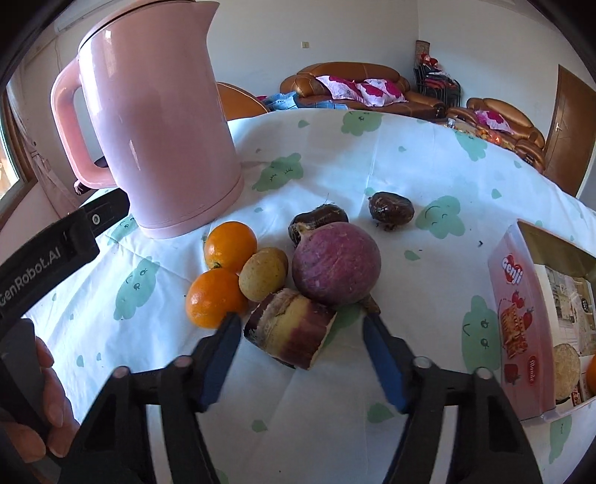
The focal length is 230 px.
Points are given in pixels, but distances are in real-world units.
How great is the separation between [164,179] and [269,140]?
0.466 ft

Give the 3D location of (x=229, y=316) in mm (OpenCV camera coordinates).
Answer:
(-34, 29, 105)

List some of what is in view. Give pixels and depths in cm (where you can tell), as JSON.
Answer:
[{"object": "purple round fruit", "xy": [336, 268], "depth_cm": 10.8}, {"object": "tablecloth", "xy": [409, 164], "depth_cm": 20.8}, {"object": "pink kettle", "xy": [156, 123], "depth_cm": 13.2}, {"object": "tin box", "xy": [510, 293]}]

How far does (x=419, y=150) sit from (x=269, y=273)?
8.22 inches

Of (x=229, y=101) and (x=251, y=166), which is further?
(x=229, y=101)

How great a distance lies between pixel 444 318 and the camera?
0.13 meters

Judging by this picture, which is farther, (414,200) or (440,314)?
(414,200)

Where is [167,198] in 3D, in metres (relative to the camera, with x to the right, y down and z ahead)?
(-0.119, -0.052, 0.176)

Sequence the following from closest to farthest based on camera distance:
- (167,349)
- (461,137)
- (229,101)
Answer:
(167,349)
(461,137)
(229,101)

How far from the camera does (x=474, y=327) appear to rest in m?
0.12

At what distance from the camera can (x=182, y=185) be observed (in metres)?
0.18

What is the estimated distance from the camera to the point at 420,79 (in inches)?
97.73

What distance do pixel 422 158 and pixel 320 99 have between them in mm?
2030

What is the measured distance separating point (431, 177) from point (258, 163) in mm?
198

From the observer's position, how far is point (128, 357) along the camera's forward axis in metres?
0.12

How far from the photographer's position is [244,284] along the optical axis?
0.12m

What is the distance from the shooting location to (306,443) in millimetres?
88

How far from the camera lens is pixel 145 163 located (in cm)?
14.9
